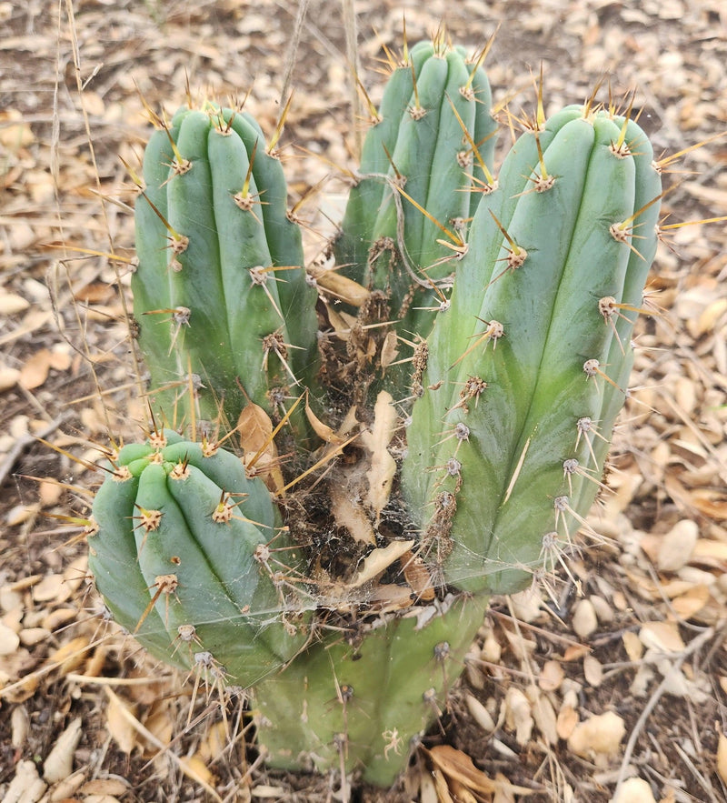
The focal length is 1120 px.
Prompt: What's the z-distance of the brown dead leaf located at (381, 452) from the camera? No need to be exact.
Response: The brown dead leaf located at (381, 452) sits about 21 in away.

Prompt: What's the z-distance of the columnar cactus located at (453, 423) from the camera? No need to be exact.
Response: The columnar cactus located at (453, 423) sits about 18 in away.

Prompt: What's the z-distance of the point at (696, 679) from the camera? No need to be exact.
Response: The point at (696, 679) sits about 26 in away.

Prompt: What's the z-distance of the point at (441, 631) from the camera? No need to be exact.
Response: The point at (441, 631) sits about 21 in away.

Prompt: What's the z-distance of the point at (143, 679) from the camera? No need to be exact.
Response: The point at (143, 679) sits about 25 in away.

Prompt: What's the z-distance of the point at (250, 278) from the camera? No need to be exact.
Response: The point at (250, 278) sits about 20 in away.

